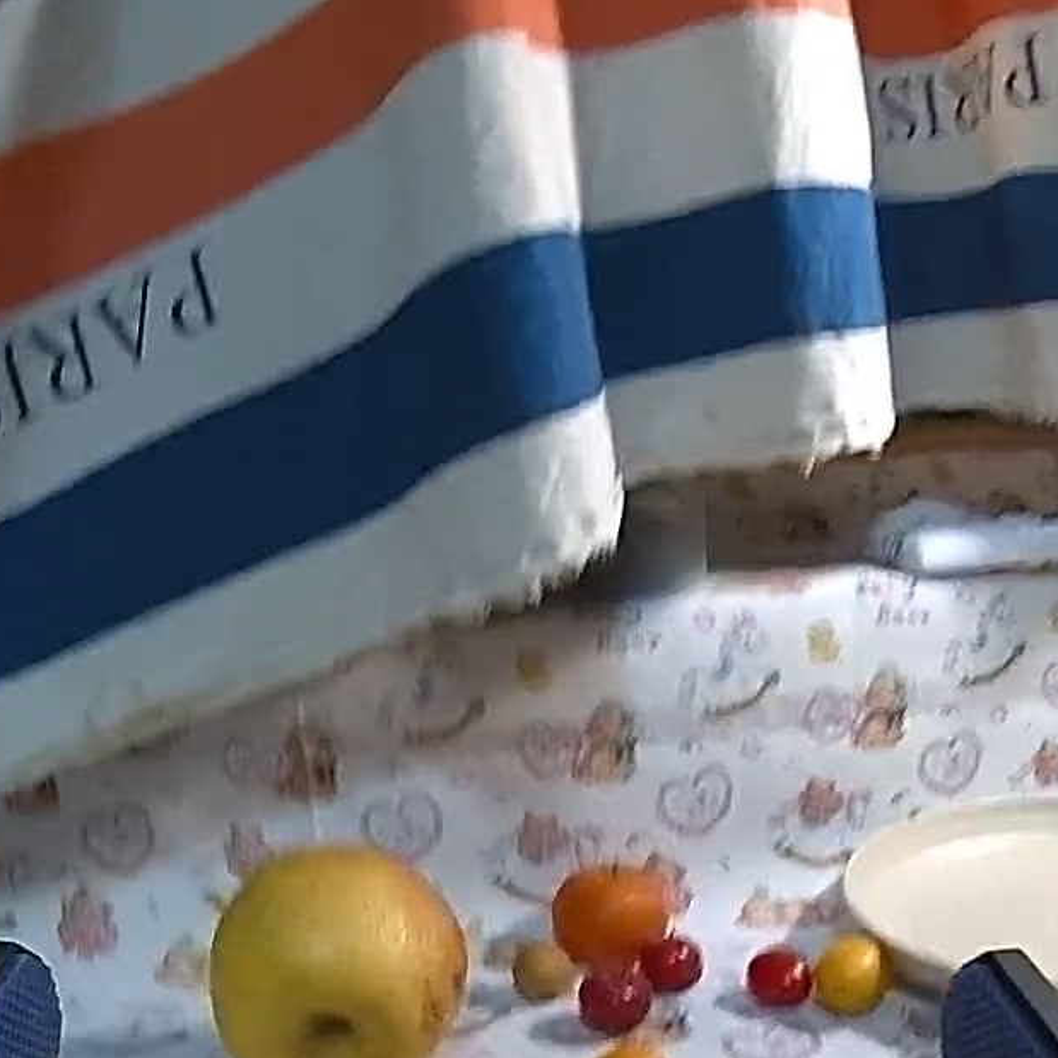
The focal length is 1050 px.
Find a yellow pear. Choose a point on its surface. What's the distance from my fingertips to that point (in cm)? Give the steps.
Where the fingertips would meet: at (489, 919), depth ≈ 13.1 cm
Yellow pear: at (337, 969), depth ≈ 31.9 cm
Ahead = object depth - fingertip depth = 31.9 - 13.1 = 18.8 cm
Right of the fingertips ≈ -4.9 cm
Down from the fingertips ≈ 6.8 cm
Distance = √(ahead² + right² + down²) = √(18.8² + (-4.9)² + 6.8²) = 20.6 cm
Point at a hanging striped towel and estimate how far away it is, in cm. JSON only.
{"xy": [226, 192], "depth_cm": 38.4}
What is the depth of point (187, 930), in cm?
46.0
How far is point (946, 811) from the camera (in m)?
0.48
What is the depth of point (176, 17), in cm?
37.6
